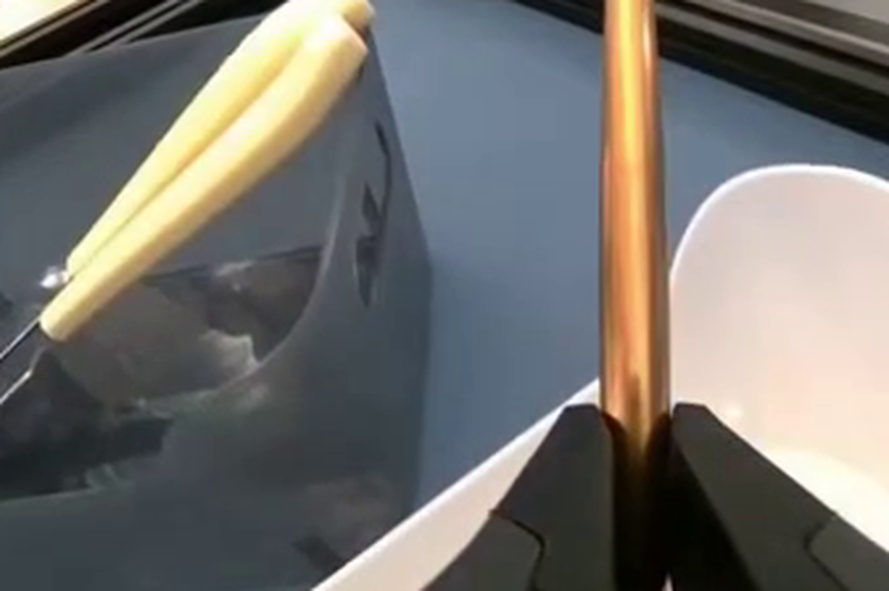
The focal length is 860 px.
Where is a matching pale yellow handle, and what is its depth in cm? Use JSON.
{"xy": [278, 122], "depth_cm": 20.7}
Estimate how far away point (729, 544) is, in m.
0.071
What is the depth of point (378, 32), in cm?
39.5
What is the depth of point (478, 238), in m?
0.286
